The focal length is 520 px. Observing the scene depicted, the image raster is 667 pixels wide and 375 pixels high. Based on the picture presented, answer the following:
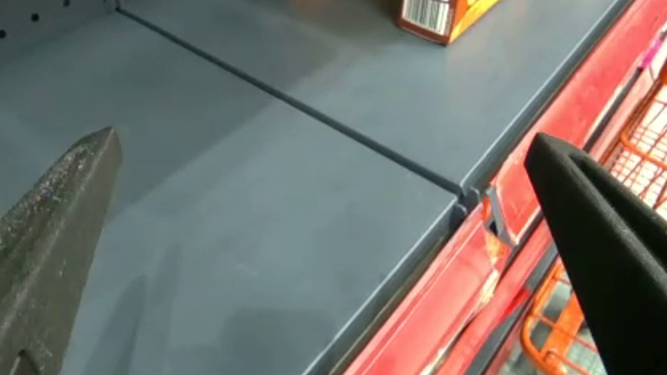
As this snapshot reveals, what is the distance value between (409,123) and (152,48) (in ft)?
0.604

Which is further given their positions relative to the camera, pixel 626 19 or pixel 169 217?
pixel 626 19

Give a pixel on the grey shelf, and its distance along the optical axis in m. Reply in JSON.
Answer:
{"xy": [299, 203], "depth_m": 0.271}

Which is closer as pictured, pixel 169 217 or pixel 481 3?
pixel 169 217

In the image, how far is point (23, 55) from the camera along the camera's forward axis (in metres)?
0.345

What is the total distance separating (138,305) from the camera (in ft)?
0.751

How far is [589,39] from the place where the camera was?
1.235 feet

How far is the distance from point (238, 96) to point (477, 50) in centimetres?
16.5

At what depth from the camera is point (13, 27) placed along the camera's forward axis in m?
0.346

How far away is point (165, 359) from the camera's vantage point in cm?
21.5

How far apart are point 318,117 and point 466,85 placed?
0.324 feet

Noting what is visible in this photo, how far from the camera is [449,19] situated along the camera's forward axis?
1.136 feet

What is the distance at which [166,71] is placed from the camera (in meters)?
0.334

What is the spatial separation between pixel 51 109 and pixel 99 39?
0.075m

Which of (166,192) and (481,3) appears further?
(481,3)

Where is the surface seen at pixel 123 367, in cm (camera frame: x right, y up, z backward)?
(-8.8, -7.6, -21.2)

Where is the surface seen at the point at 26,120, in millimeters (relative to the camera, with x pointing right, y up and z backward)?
(-190, 42, -304)

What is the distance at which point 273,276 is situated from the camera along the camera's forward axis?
24.3 cm
